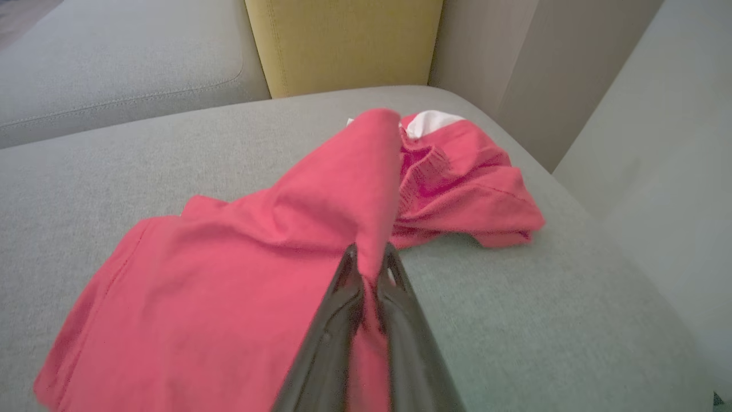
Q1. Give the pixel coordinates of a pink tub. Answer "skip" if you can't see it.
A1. skip

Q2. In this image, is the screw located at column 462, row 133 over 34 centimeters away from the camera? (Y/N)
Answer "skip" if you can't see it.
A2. skip

